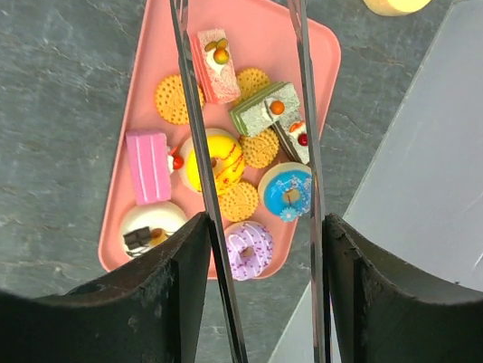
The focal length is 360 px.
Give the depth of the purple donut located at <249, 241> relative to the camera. Roughly 391 mm from the viewpoint.
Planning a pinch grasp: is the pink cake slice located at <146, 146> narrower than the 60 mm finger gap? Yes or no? yes
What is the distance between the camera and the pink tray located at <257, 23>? Roughly 366 mm from the viewpoint.
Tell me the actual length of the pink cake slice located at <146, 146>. 67 mm.
